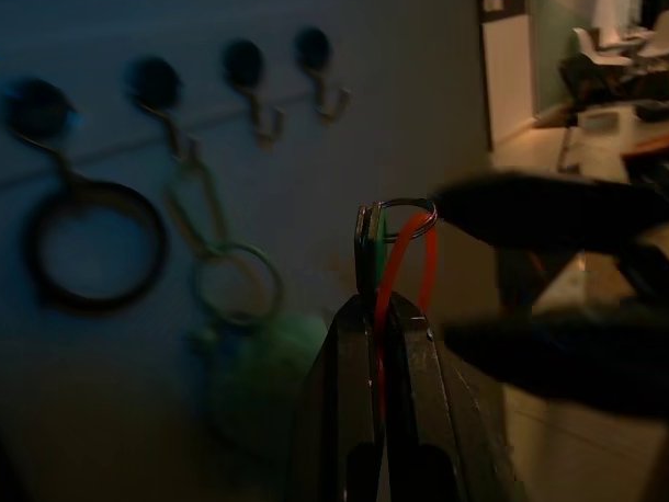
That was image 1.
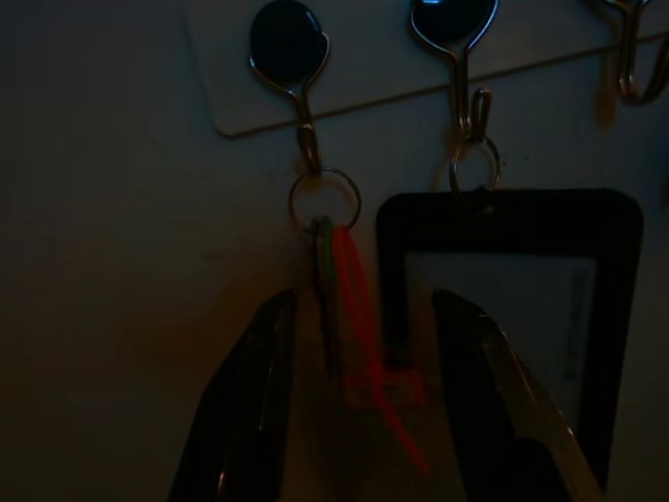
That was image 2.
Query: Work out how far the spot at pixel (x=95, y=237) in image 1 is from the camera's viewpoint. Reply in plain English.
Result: Estimated at 6.7 in.
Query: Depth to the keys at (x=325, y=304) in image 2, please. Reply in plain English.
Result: About 5.1 in.
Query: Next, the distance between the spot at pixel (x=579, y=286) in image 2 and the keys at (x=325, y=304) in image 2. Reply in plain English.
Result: It comes to 2.9 in.
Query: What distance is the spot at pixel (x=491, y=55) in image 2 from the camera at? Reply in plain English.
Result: It's roughly 4.4 in from the lens.
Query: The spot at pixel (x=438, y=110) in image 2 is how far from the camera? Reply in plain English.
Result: I'd say 4.6 in.
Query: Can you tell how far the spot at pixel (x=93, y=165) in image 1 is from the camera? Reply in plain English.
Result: About 6.5 in from the camera.
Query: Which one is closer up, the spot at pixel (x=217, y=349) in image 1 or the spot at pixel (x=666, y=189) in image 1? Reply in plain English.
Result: Closer: the spot at pixel (x=666, y=189) in image 1
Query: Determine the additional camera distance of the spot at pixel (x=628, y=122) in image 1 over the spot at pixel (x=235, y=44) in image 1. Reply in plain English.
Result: 30.0 in.
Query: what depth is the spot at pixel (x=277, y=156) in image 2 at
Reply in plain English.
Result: Maybe 5.0 in.
